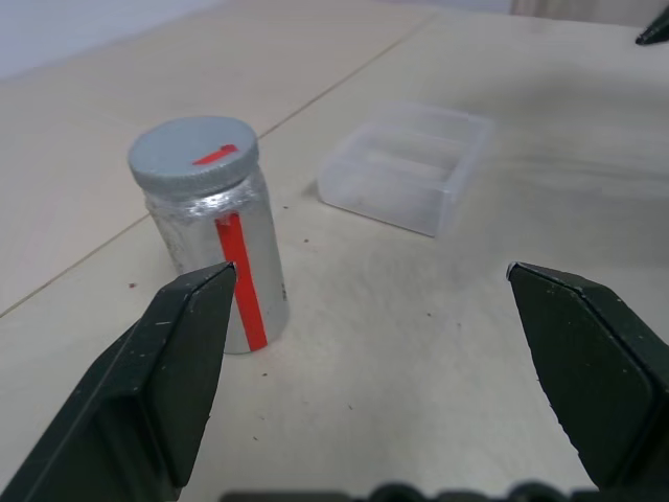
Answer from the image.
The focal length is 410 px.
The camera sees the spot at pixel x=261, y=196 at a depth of 17.3cm.
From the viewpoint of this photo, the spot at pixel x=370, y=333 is 21.8cm away.
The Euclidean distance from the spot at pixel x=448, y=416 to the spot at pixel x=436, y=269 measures 9.2cm.
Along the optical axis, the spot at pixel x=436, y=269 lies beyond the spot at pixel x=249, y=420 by 6.3cm.
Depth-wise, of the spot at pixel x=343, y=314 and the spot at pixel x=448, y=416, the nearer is the spot at pixel x=448, y=416.
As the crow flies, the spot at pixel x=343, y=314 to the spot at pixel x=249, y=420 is 7.4cm.
